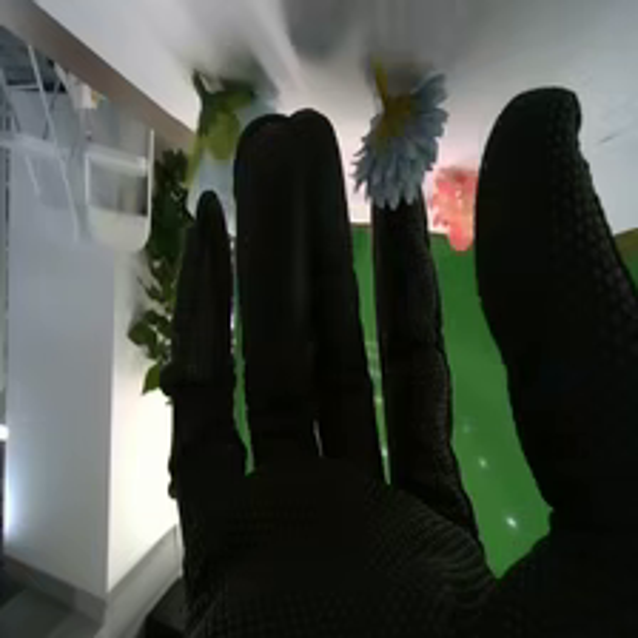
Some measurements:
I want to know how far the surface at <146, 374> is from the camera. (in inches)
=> The depth is 113.5in.
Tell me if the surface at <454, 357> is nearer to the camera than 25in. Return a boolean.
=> False
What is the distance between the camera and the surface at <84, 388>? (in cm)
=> Estimated at 267.1cm.
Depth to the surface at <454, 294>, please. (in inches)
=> It's about 48.4in away.
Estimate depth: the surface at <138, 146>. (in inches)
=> Depth: 97.3in.
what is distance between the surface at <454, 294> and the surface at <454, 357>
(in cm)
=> Somewhere around 13.5cm.
